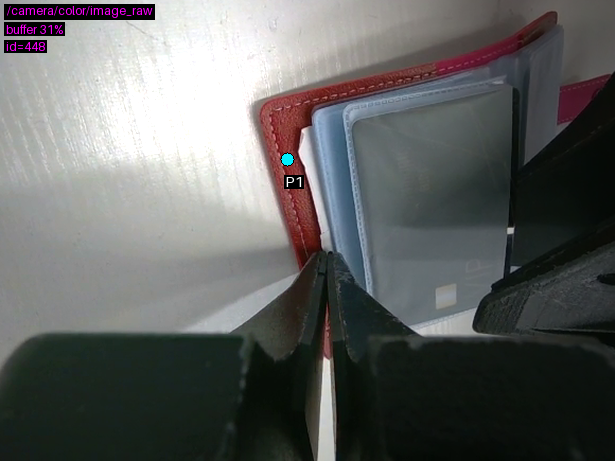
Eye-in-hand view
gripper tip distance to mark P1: 4 cm
